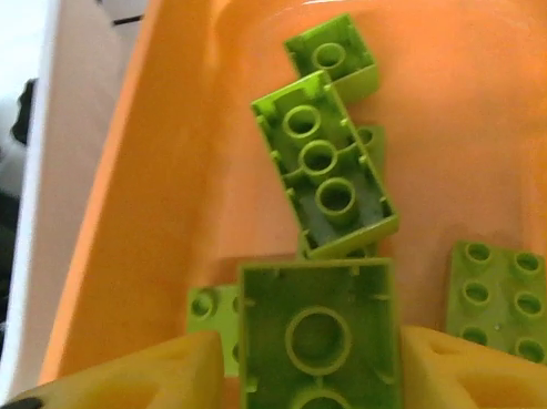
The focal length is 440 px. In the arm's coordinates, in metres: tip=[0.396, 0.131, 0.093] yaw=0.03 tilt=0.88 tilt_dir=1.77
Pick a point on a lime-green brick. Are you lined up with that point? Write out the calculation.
Lime-green brick: pixel (320, 354)
Where the gripper would land if lowered straight down: (306, 352)
Offset right in the image ≈ 0.003 m
Offset up in the image ≈ 0.000 m
Image right, in the arm's axes = (cos(yaw), sin(yaw)) = (cos(0.03), sin(0.03)) = (1.000, 0.030)
Image up, in the arm's axes = (-sin(yaw), cos(yaw)) = (-0.030, 1.000)
Move = offset right × image right + offset up × image up = 0.003 × (1.000, 0.030) + 0.000 × (-0.030, 1.000) = (0.003, 0.000) m
Target = tip + move = (0.396, 0.131) + (0.003, 0.000) = (0.399, 0.131) m
Distance to move = √(0.003² + 0.000²) = 0.003 m
Lined up (within 0.02 m)? 0.003 < 0.02, so yes
